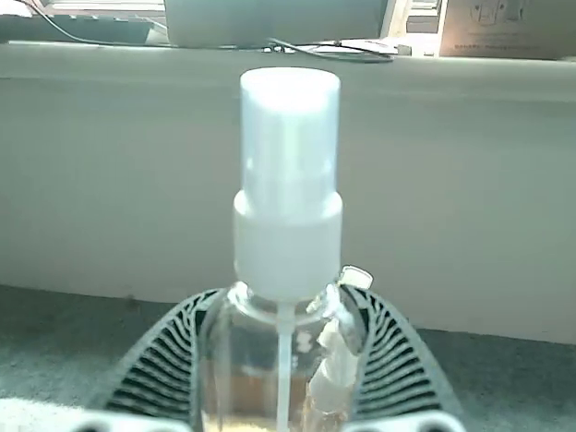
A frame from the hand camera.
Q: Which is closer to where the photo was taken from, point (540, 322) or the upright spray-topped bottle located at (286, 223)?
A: upright spray-topped bottle located at (286, 223)
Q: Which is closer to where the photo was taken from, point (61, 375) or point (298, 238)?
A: point (298, 238)
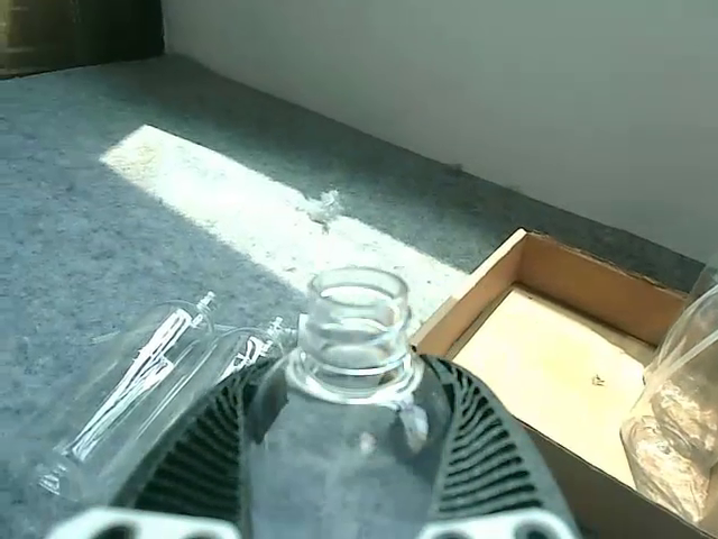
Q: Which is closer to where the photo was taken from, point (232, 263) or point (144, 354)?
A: point (144, 354)
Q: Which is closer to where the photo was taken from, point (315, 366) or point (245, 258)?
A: point (315, 366)
